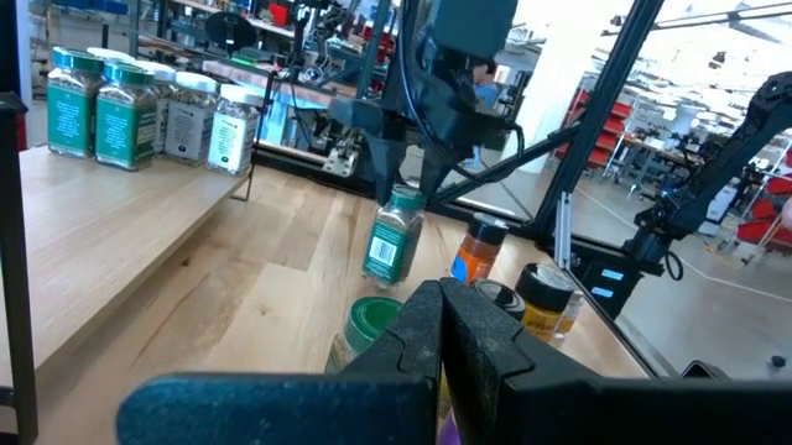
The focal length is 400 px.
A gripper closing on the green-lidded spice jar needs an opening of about 5 cm.
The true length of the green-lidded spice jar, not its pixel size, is 11 cm.
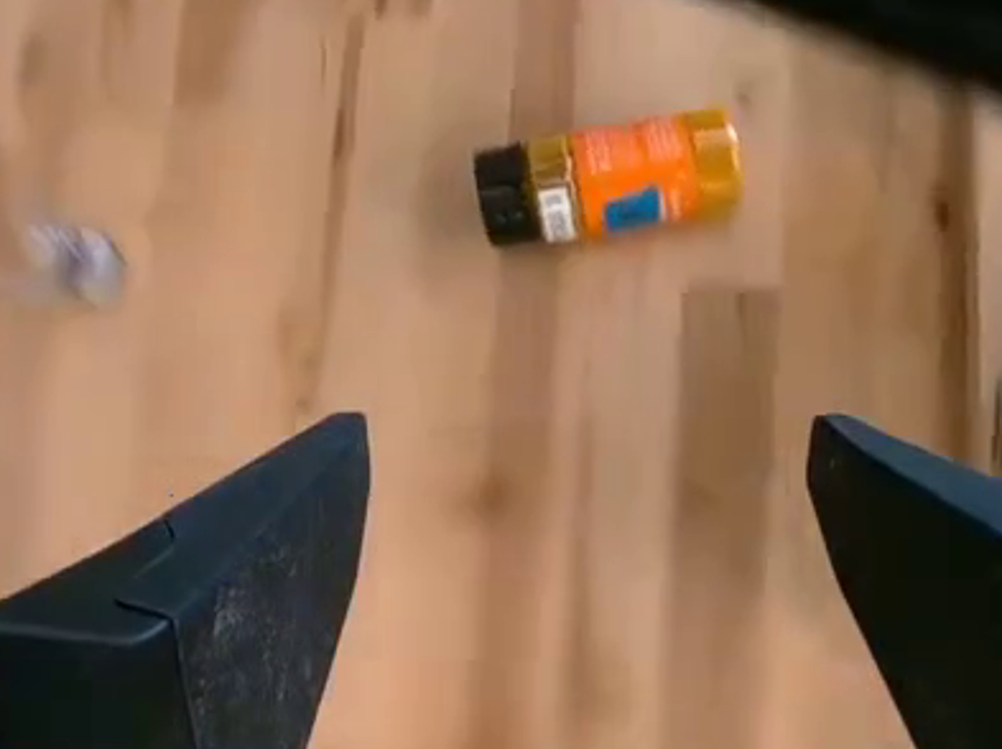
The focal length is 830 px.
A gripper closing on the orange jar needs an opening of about 5 cm.
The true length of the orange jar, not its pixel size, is 11 cm.
